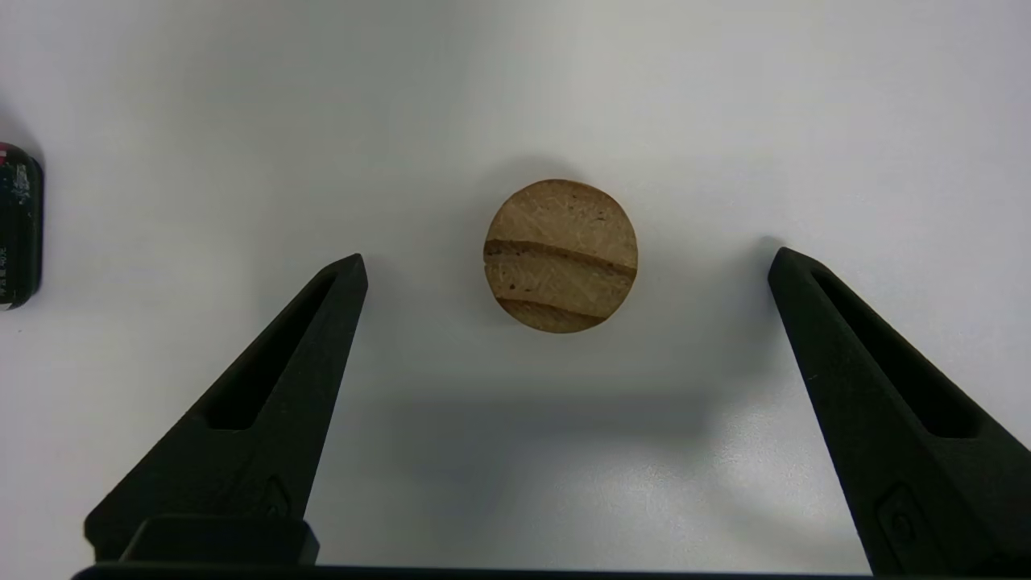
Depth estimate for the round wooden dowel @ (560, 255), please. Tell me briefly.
10.8 centimetres from the camera.
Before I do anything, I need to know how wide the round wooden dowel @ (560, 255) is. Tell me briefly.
It measures about 3.2 centimetres.
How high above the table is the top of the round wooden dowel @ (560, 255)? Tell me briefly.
Its top is 2.3 centimetres up.
